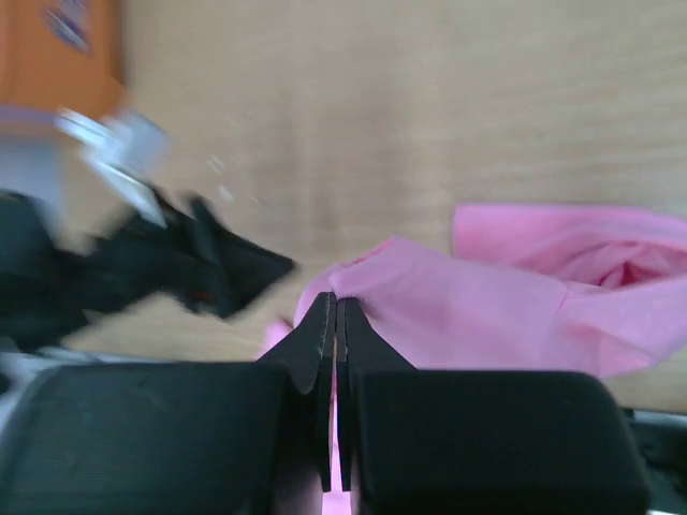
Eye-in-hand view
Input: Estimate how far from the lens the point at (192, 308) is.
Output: In this image, the depth of the point at (192, 308) is roughly 32.9 cm.
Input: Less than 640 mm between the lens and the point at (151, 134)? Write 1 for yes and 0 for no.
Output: 1
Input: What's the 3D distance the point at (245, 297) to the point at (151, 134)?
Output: The direct distance between the point at (245, 297) and the point at (151, 134) works out to 14.0 cm.
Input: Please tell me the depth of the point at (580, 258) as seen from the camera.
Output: The point at (580, 258) is at a depth of 36.6 cm.
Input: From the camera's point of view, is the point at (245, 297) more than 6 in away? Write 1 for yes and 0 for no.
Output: 1
